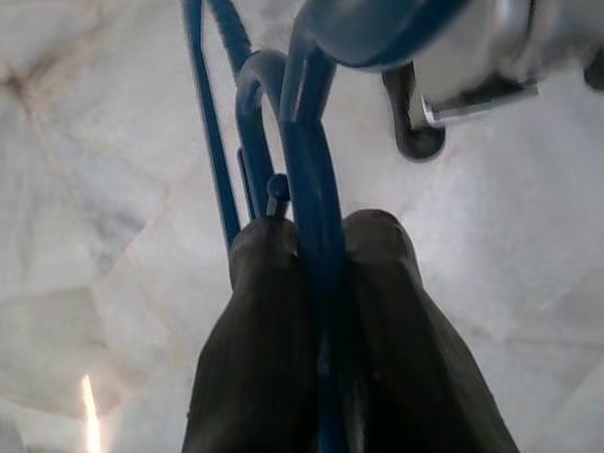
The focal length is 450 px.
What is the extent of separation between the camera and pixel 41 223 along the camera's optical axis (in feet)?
2.075

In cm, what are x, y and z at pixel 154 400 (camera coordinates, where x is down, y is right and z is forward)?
(28.9, -24.6, 72.6)

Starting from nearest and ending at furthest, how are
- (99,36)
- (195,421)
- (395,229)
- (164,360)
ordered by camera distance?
(195,421), (395,229), (99,36), (164,360)

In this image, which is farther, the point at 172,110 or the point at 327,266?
the point at 172,110

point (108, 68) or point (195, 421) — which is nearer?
point (195, 421)

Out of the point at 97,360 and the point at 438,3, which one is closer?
the point at 438,3

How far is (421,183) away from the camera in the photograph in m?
0.586

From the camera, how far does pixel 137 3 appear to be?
0.529m

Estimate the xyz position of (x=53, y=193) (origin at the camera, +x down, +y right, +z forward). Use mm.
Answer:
(-48, -357, 616)

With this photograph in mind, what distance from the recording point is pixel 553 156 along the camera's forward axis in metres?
0.561

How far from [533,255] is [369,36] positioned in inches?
24.12

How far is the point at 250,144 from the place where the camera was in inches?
4.74

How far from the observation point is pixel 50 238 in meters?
0.640

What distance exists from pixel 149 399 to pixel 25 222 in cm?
34.6

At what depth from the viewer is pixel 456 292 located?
632mm

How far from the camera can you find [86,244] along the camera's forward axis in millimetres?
639

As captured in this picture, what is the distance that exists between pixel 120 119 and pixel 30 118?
13.1cm

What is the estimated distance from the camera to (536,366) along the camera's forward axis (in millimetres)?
659

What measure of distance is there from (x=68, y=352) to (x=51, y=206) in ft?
0.815

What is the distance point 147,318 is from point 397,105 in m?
0.475

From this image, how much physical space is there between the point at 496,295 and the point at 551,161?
7.58 inches

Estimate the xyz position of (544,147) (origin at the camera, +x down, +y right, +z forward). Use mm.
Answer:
(-98, 301, 558)

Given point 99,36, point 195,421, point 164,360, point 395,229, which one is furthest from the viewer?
point 164,360
